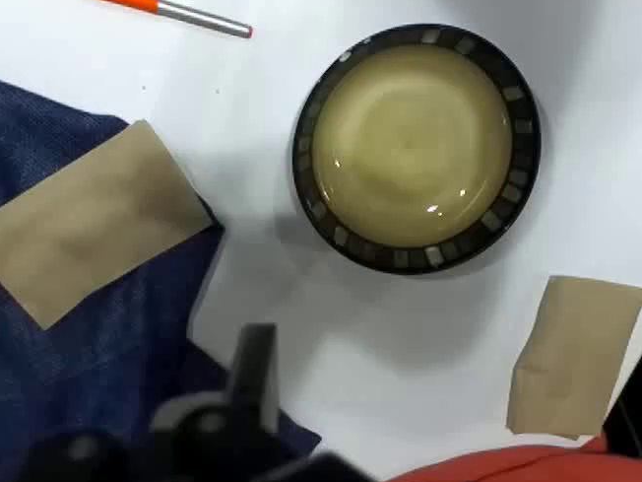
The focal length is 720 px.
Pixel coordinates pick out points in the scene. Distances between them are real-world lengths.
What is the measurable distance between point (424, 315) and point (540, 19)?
280 millimetres

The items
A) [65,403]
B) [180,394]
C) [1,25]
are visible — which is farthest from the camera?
[180,394]

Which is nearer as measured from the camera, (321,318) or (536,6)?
(536,6)

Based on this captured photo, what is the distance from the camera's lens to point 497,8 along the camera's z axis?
0.60 metres

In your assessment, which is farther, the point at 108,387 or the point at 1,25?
the point at 108,387

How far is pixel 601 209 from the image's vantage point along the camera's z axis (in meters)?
0.67

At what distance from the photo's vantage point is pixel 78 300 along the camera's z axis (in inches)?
24.00

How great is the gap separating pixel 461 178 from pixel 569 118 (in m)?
0.11

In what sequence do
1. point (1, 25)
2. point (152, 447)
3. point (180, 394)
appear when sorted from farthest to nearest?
point (180, 394) → point (1, 25) → point (152, 447)

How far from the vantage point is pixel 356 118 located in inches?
23.99

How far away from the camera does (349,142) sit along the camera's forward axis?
2.012 ft

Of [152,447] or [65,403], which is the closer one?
[152,447]

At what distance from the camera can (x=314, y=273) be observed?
0.66 meters

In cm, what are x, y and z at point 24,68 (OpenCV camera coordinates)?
(-23.8, -13.8, 59.0)

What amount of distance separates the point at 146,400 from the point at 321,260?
0.20 m

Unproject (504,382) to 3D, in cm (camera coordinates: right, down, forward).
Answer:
(18.3, 14.1, 71.1)

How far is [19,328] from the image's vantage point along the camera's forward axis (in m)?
0.60

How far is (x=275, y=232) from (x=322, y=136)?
4.02 inches

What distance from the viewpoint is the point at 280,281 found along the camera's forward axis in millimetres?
660

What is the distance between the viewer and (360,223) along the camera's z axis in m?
0.62

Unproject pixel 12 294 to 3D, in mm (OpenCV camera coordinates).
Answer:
(-244, 42, 575)

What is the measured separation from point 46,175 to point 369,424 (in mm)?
379

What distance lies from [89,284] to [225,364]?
0.15 meters
